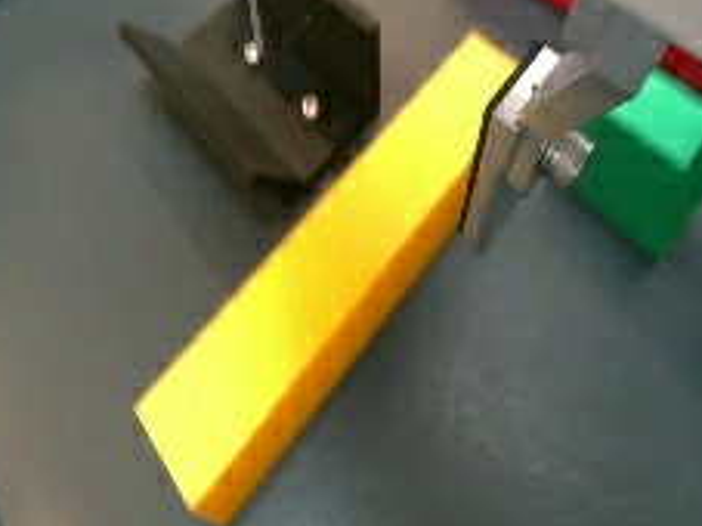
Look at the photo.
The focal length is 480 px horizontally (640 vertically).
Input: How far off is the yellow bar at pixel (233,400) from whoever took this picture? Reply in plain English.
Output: The estimated depth of the yellow bar at pixel (233,400) from the camera is 6.8 inches.
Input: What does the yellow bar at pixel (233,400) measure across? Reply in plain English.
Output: To fit around the yellow bar at pixel (233,400), the fingers should spread 2.0 inches.
